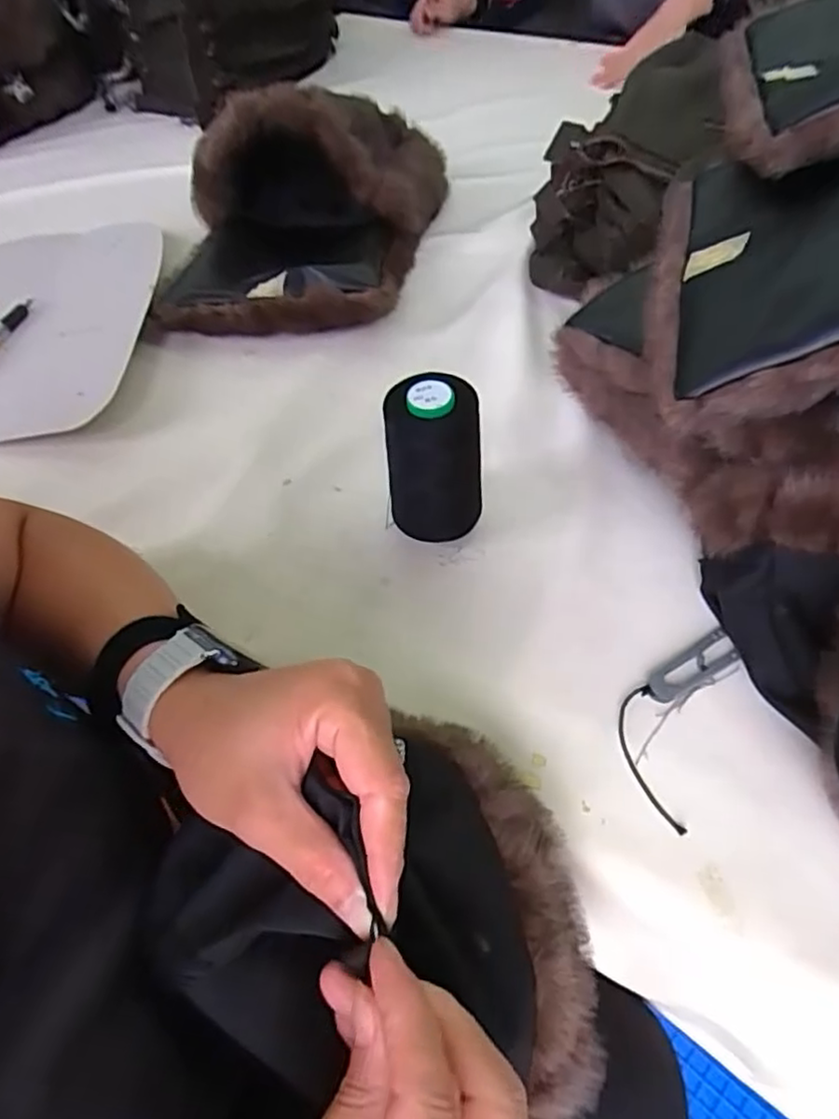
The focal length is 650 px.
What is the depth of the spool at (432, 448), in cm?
43.6
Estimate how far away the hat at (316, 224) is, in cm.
64.6
